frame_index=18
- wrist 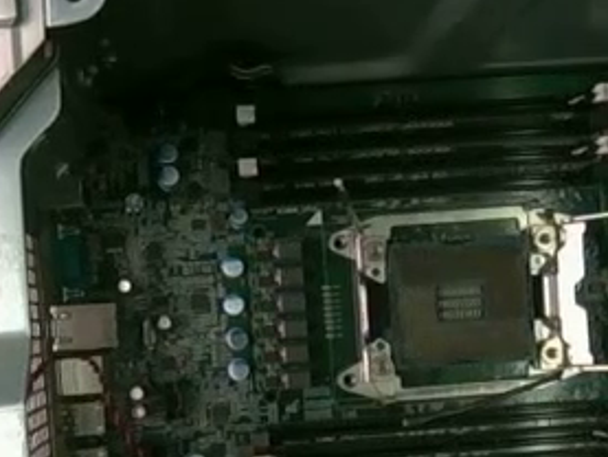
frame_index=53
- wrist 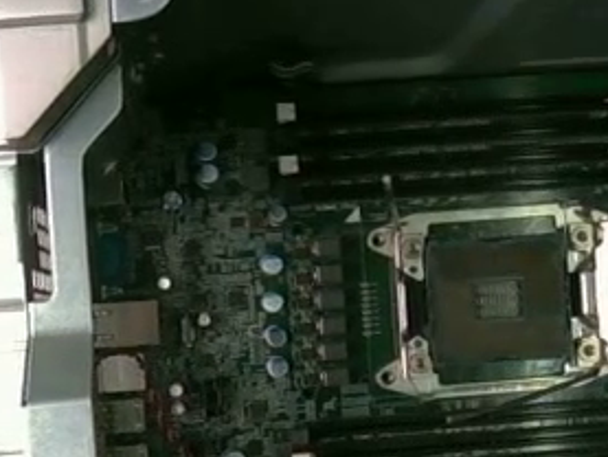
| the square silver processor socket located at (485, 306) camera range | 358 millimetres |
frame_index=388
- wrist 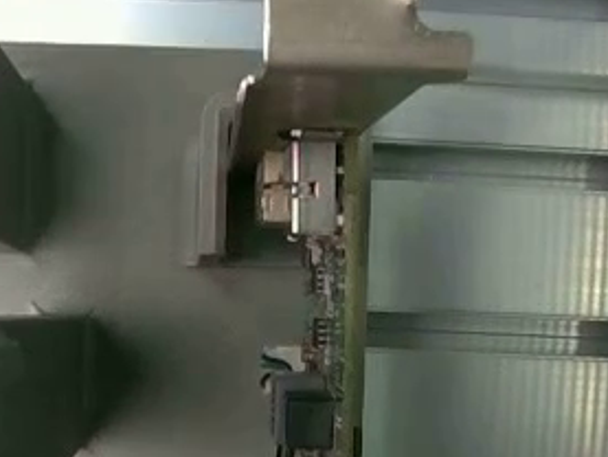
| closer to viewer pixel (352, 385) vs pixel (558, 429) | pixel (352, 385) |
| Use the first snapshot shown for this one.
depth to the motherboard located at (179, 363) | 344 millimetres |
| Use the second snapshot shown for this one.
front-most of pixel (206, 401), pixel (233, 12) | pixel (233, 12) |
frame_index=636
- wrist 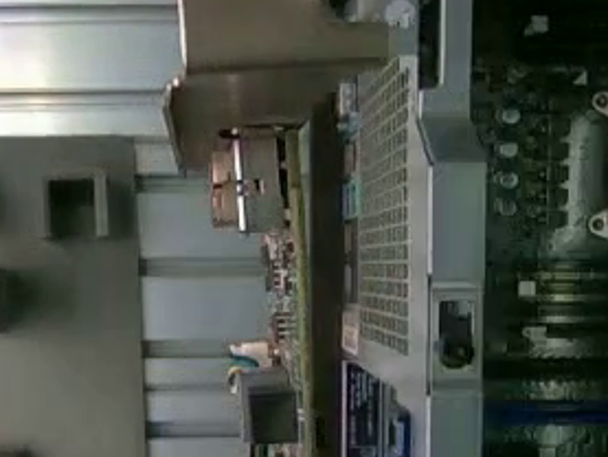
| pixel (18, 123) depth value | 406 millimetres |
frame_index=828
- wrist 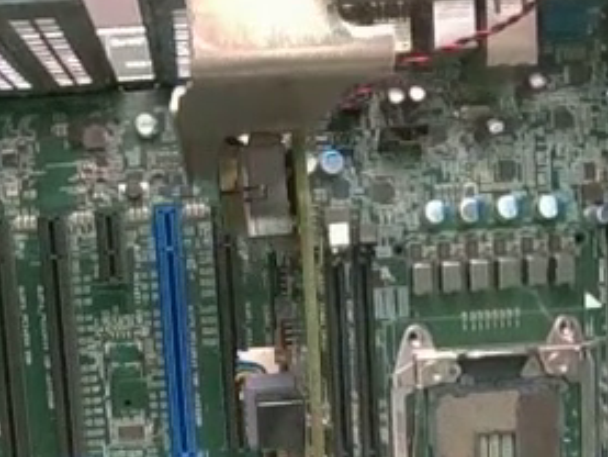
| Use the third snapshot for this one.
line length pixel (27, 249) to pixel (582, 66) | 136 millimetres |
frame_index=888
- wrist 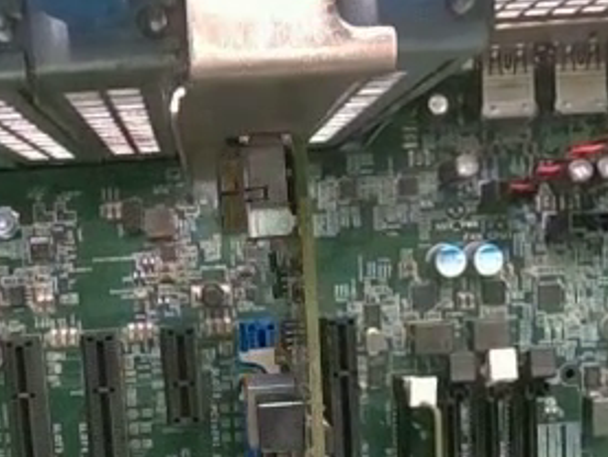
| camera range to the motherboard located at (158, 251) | 222 millimetres |
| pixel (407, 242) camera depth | 230 millimetres |
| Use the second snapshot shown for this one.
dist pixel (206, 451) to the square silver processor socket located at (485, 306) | 127 millimetres |
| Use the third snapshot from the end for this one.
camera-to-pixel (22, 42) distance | 408 millimetres |
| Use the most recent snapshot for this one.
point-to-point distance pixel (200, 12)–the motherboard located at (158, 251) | 124 millimetres |
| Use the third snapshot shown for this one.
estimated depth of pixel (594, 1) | 217 millimetres |
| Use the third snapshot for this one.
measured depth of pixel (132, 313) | 194 millimetres |
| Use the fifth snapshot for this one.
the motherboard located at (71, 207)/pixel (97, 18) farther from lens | the motherboard located at (71, 207) |
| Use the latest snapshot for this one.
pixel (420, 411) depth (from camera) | 209 millimetres |
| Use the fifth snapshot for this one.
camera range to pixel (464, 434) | 318 millimetres |
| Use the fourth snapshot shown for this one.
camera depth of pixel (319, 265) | 406 millimetres |
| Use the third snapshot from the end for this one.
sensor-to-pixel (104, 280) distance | 403 millimetres |
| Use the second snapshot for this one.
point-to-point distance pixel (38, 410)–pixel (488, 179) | 227 millimetres |
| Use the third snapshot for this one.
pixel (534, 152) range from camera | 213 millimetres |
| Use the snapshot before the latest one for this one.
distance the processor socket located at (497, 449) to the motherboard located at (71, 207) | 179 millimetres |
